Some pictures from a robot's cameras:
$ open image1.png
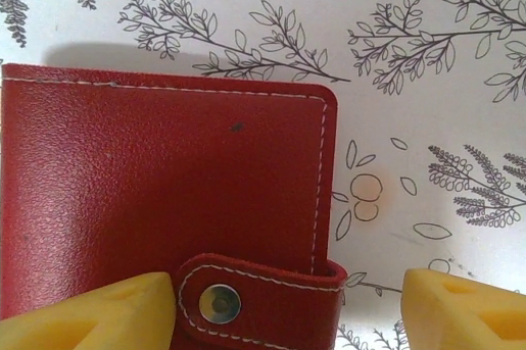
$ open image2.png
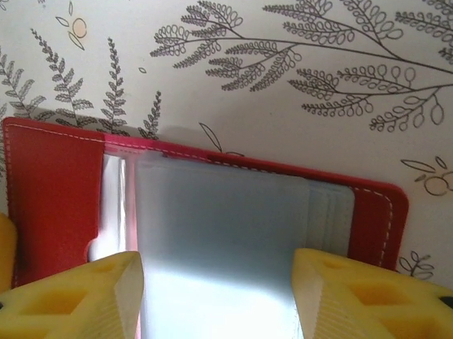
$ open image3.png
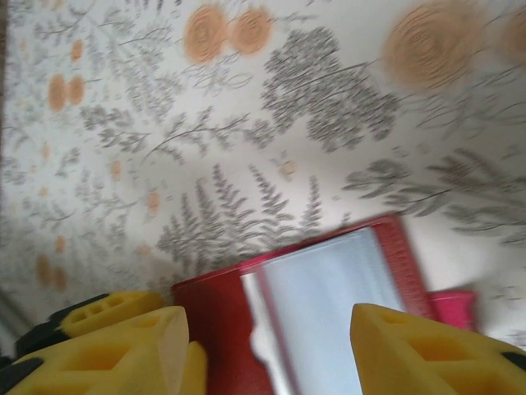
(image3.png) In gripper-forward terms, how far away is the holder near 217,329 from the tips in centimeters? Approximately 8.4 centimetres
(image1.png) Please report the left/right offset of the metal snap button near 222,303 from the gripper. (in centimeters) Left: 1.4 centimetres
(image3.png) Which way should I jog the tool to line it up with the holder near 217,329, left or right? Left
